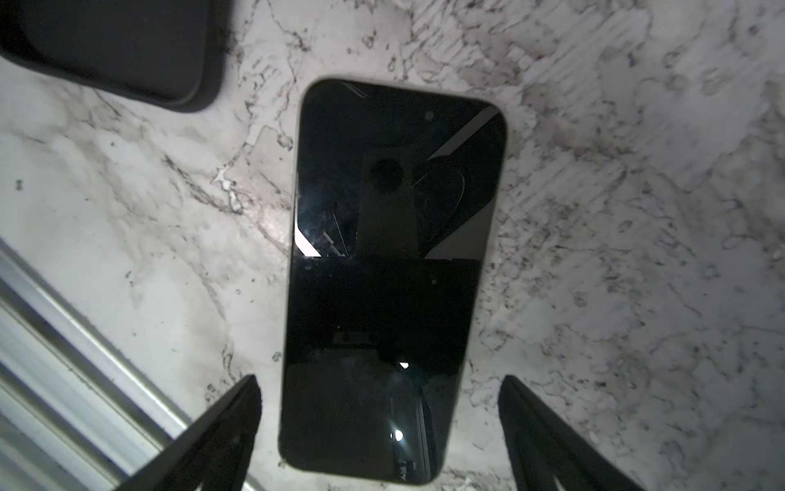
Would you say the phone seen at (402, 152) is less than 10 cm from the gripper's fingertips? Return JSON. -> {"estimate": true}
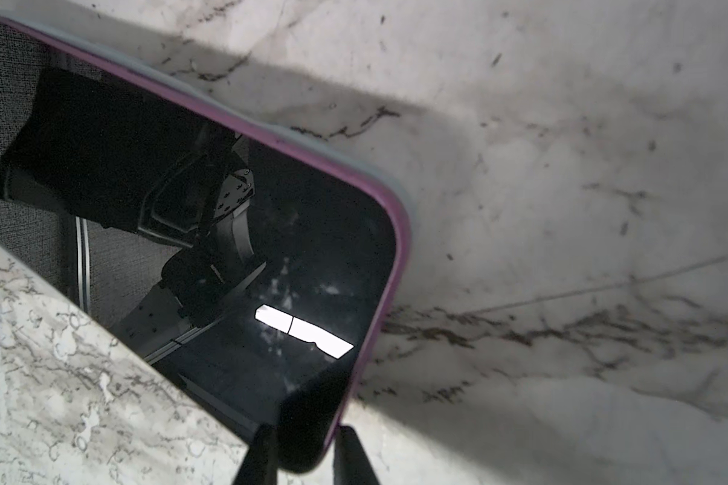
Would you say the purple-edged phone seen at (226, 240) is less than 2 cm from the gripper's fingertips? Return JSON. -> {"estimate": false}
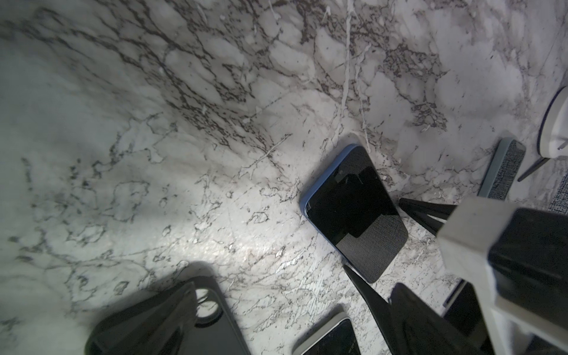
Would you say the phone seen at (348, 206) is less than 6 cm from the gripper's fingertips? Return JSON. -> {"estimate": false}
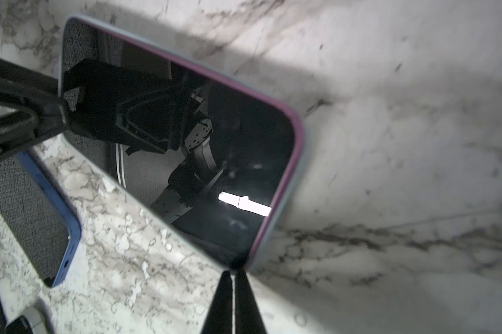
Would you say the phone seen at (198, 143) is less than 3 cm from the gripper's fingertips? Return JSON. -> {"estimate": false}
